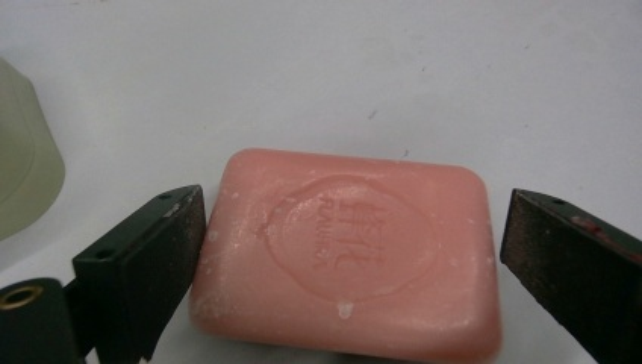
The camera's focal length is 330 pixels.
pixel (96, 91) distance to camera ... 14.2 cm
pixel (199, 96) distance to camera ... 14.1 cm
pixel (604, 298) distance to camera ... 6.2 cm
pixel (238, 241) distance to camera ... 7.8 cm
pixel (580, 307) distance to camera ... 6.7 cm
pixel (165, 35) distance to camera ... 15.8 cm
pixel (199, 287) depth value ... 7.7 cm
